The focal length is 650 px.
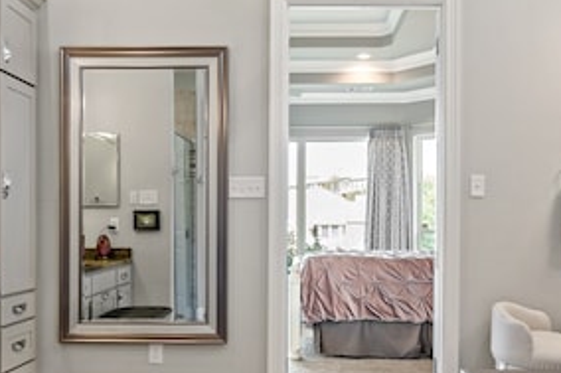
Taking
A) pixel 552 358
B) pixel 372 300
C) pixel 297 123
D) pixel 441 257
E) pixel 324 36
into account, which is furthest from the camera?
pixel 297 123

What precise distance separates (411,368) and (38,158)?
2774 millimetres

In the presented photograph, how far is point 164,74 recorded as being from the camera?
3492mm

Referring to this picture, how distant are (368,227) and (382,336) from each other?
3267 mm

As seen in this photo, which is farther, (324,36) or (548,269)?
(324,36)

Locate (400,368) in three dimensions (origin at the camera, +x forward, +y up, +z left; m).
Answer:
(4.46, -1.28, -0.84)

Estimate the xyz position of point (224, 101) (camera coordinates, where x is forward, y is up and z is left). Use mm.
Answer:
(3439, 436, 289)

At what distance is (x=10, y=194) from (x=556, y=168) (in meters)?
2.77

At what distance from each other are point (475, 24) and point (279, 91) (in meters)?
1.09

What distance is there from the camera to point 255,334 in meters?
3.42

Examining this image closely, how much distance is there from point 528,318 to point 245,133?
1.75 metres

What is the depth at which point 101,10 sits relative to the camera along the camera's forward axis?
3.52m

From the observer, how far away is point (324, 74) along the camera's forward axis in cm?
725

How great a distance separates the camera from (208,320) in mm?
3418

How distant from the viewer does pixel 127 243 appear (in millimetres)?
3488

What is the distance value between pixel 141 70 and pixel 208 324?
54.6 inches

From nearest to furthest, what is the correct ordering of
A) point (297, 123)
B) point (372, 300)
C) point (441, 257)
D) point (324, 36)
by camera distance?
point (441, 257) < point (372, 300) < point (324, 36) < point (297, 123)

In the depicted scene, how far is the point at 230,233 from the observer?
136 inches

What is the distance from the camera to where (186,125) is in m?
3.46

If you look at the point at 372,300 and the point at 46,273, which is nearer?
the point at 46,273

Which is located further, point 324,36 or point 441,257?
point 324,36

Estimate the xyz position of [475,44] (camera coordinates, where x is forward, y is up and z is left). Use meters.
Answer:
(3.45, 0.75, -1.03)

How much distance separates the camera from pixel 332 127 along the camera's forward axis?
26.5 feet
